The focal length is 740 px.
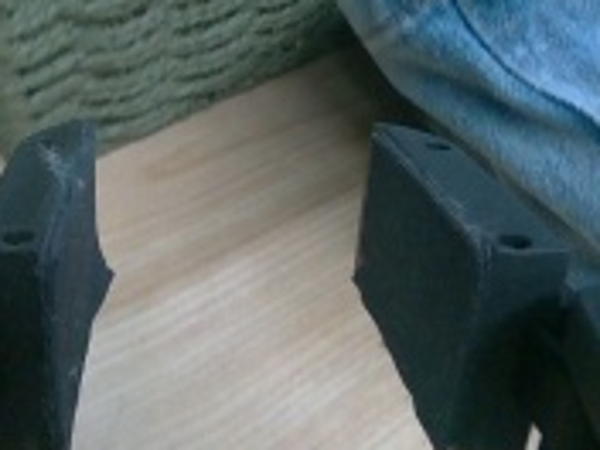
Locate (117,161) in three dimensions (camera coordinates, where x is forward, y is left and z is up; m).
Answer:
(0.210, 0.053, 0.018)

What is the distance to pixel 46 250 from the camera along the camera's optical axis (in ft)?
0.241

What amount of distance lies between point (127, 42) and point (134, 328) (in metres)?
0.073

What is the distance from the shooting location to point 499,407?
8.7 cm

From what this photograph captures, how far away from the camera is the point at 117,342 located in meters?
0.183

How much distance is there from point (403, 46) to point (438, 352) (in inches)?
3.39

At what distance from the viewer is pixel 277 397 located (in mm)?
184

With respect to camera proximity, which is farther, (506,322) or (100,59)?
(100,59)

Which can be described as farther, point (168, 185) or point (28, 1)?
point (168, 185)

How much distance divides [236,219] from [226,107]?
4.0cm

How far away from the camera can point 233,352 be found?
0.187 meters

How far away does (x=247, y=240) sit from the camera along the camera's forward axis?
0.204 m

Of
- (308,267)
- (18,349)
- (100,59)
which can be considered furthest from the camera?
(308,267)

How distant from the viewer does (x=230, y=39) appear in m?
0.205

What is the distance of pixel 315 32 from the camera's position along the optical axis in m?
0.230

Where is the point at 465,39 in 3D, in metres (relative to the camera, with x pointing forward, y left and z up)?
(0.154, -0.032, 0.037)

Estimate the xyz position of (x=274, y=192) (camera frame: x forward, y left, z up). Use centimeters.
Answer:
(21.4, 0.8, 0.9)

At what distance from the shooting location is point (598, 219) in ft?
0.517

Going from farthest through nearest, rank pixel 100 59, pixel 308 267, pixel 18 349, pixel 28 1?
pixel 308 267
pixel 100 59
pixel 28 1
pixel 18 349

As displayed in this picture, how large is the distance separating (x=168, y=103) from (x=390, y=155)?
12.4 cm

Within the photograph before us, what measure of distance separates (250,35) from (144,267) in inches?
2.86

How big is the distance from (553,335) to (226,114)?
15.8 cm

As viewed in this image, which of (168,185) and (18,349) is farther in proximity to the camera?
(168,185)
